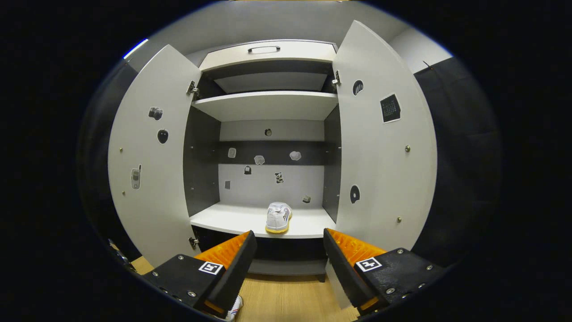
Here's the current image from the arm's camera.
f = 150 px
- Looking at this photo, what's the depth of point x=251, y=178, in metres? Leave out the unit.
= 0.644
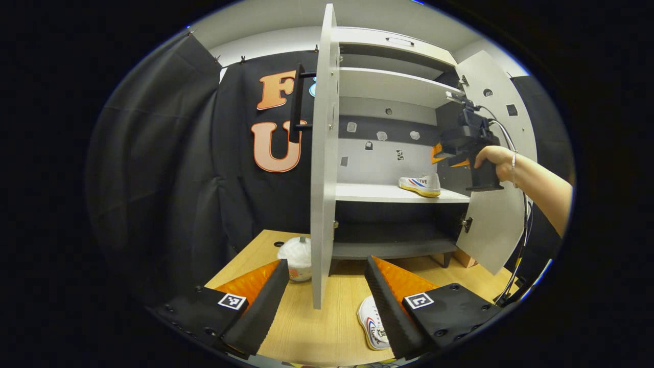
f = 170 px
- Looking at this photo, what's the depth of point x=414, y=161, in metres? Leave out the unit.
= 0.670
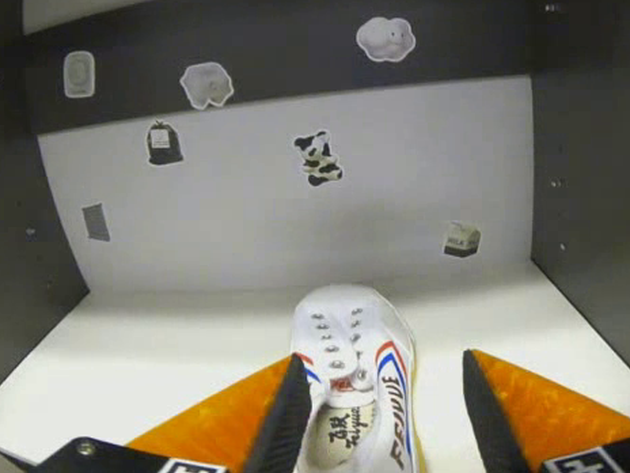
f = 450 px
- Looking at this photo, what's the depth of point x=448, y=367, in metres? Leave out the unit.
= 0.330
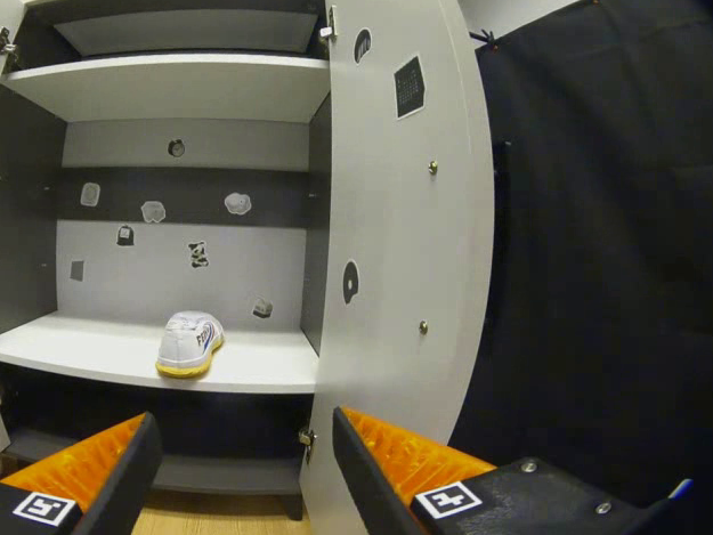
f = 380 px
- Looking at this photo, what's the depth of the shoe near x=188, y=345, in metres? Leave out the unit.
= 0.388
